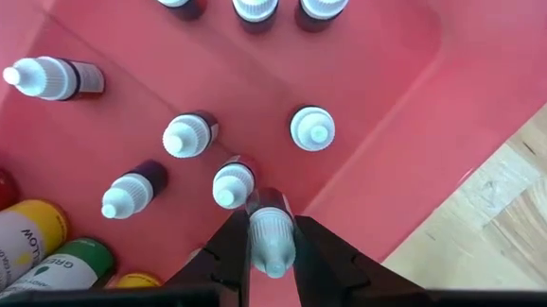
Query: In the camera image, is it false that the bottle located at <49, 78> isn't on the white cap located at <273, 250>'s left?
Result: yes
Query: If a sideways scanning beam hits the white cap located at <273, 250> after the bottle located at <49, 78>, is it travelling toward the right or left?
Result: right
